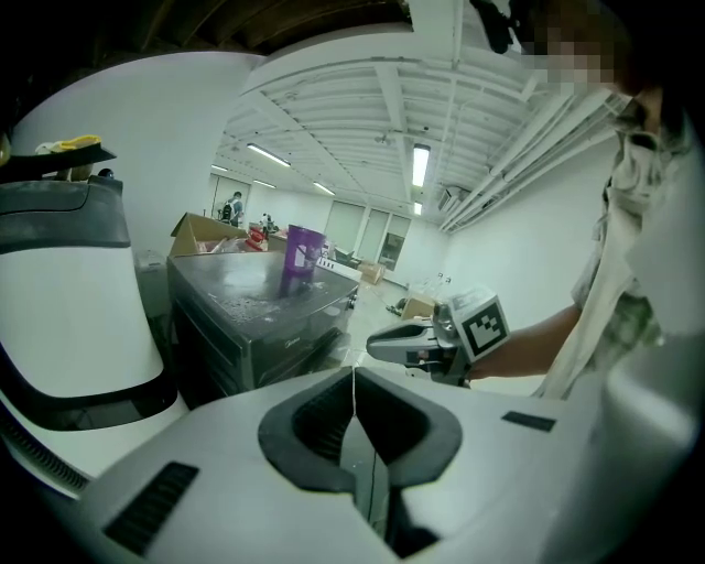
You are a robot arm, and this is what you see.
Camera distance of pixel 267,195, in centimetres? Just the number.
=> 551.1
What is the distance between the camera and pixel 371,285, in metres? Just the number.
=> 5.137
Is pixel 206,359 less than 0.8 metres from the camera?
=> yes
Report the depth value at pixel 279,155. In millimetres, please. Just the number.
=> 3536
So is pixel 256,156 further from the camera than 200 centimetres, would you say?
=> yes
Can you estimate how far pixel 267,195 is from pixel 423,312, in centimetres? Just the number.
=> 654.8
